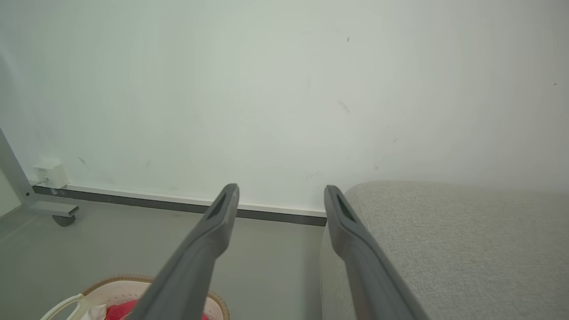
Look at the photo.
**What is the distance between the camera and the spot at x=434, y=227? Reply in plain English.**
The spot at x=434, y=227 lies at roughly 30.3 centimetres from the camera.

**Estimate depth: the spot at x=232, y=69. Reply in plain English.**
The spot at x=232, y=69 sits 58.6 centimetres from the camera.

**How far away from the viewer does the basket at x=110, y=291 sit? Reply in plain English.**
The camera is separated from the basket at x=110, y=291 by 43.2 centimetres.

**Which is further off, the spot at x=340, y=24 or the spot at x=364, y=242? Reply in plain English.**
Measured from the camera, the farther of the spot at x=340, y=24 and the spot at x=364, y=242 is the spot at x=340, y=24.

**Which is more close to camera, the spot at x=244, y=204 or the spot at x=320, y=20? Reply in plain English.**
Measured from the camera, the closer of the spot at x=244, y=204 and the spot at x=320, y=20 is the spot at x=320, y=20.

